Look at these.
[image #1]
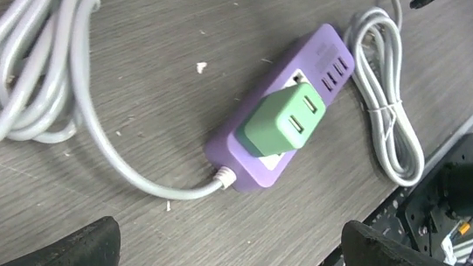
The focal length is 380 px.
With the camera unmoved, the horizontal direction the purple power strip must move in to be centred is left.
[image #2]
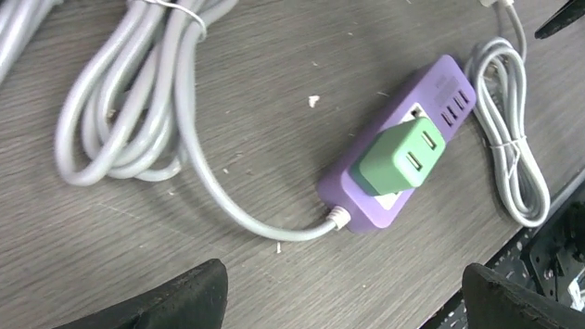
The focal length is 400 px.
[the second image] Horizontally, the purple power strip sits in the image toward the right.
